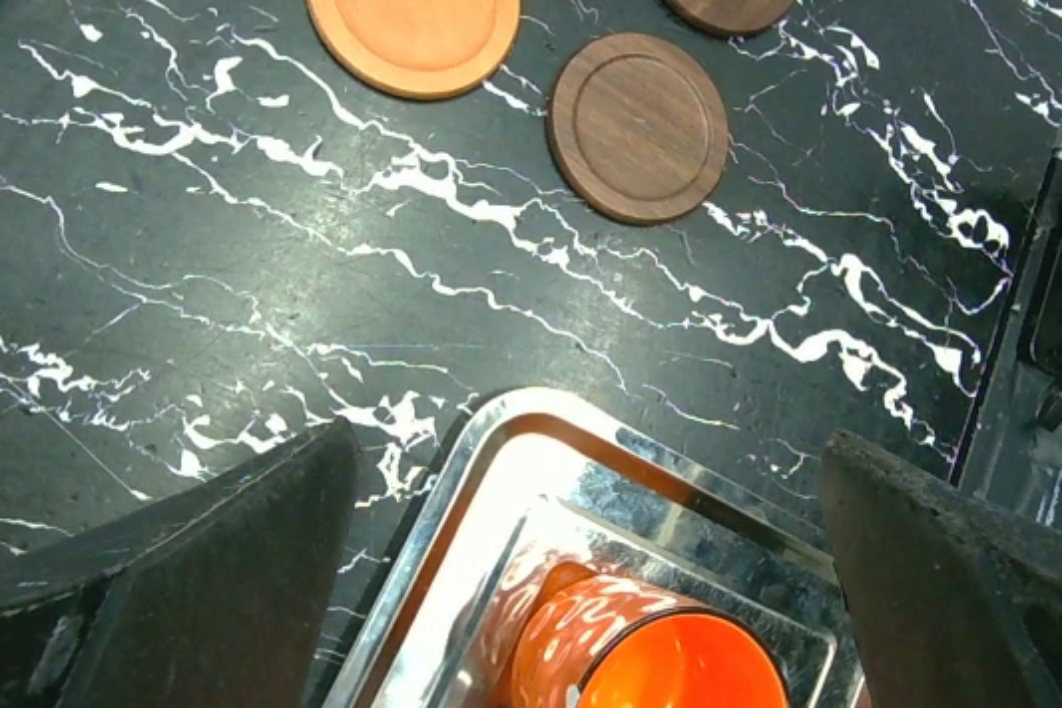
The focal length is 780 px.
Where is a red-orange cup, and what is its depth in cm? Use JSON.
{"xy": [650, 703], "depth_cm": 33.3}
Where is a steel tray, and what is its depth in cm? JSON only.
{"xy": [548, 483], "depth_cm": 34.0}
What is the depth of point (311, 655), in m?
0.128
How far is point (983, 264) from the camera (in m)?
0.434
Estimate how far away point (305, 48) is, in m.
0.318
